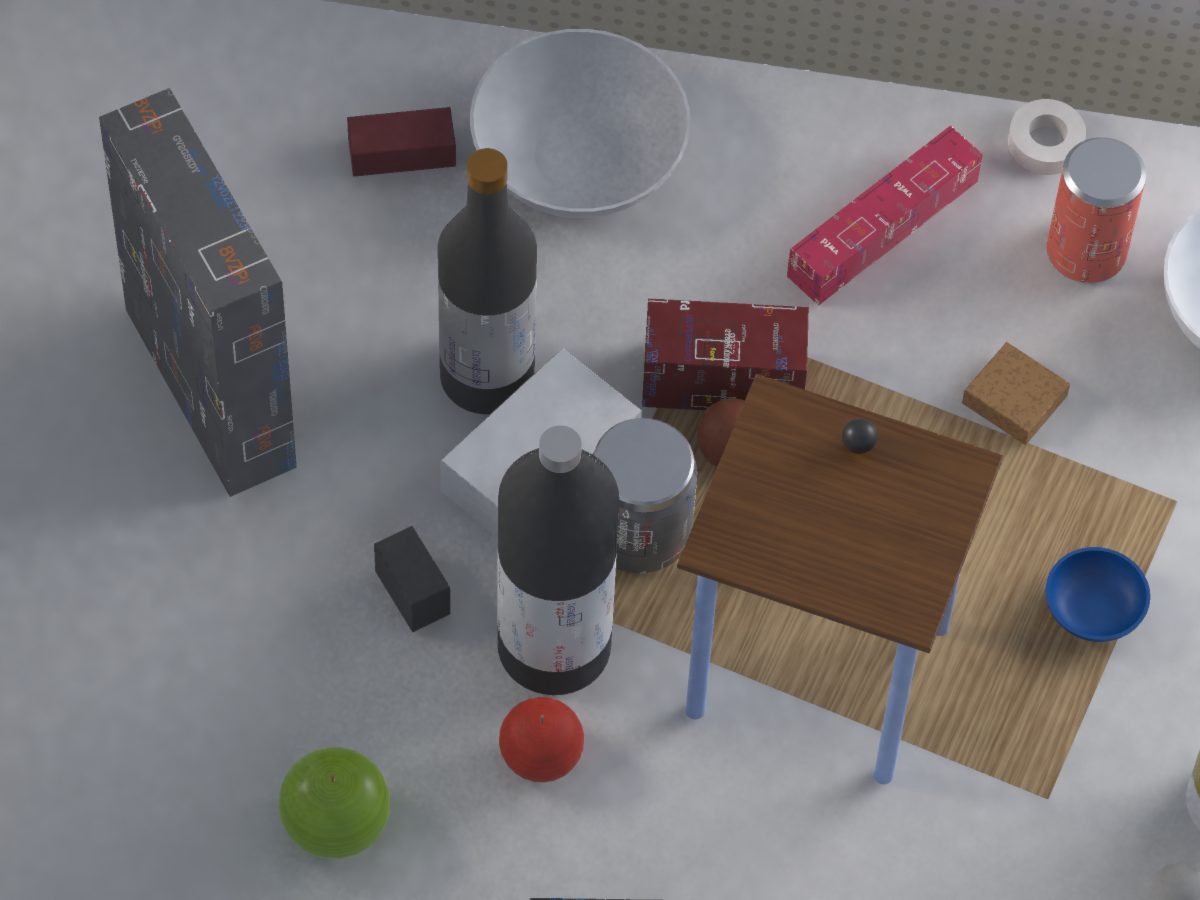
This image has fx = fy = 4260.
Q1. Can you tell how far the bowl at column 582, row 121 is from the camera?
A1. 3.53 m.

Q2. Less than 1.3 m between the lens and the spot at column 924, row 555? (yes/no)
A2. No.

Q3. Find the depth of the bottle at column 556, row 565.
A3. 3.08 m.

Q4. From where this photo was taken, how far away is the can at column 1095, row 209?
A4. 3.37 m.

Q5. Please report the distance between the lens and the spot at column 172, row 411.
A5. 3.38 m.

Q6. What's the range from the camera to the box at column 412, row 579?
A6. 3.26 m.

Q7. The spot at column 610, row 431 — depth?
A7. 3.26 m.

Q8. Where along the depth axis is the spot at column 707, row 883, counting from the camera?
A8. 3.19 m.

